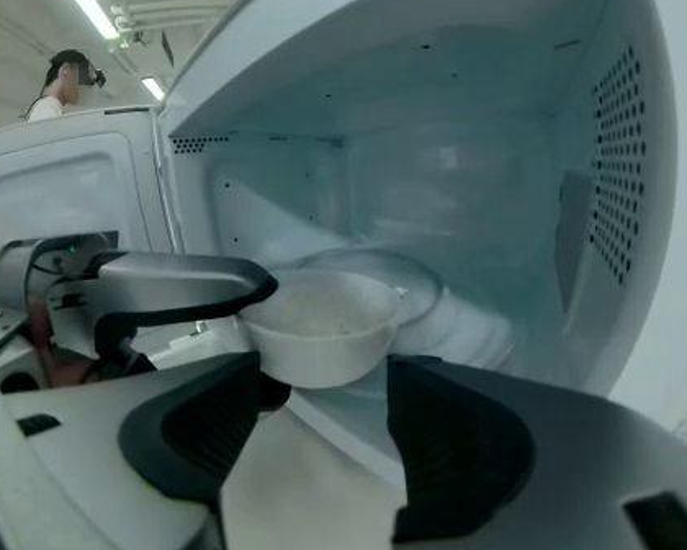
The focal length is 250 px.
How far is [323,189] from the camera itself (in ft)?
1.128

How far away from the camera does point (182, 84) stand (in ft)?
0.380

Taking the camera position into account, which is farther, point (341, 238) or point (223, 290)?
point (341, 238)

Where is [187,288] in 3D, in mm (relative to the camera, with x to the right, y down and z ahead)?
(-58, 7, 83)

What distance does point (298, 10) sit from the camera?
5.1 centimetres

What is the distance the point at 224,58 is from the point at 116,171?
15.5cm

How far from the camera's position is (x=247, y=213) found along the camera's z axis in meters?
0.263

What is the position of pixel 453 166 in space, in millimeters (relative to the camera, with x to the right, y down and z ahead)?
(135, -126, 266)

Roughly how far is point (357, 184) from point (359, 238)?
0.085 metres

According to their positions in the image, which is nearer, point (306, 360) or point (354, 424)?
point (306, 360)

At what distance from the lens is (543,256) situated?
8.57 inches

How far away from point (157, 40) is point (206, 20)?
2.603 ft

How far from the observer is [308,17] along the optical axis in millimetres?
51

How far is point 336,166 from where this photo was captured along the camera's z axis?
341mm

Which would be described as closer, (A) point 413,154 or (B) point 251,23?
(B) point 251,23

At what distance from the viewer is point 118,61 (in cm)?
160.5

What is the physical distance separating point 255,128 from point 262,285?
0.199 metres
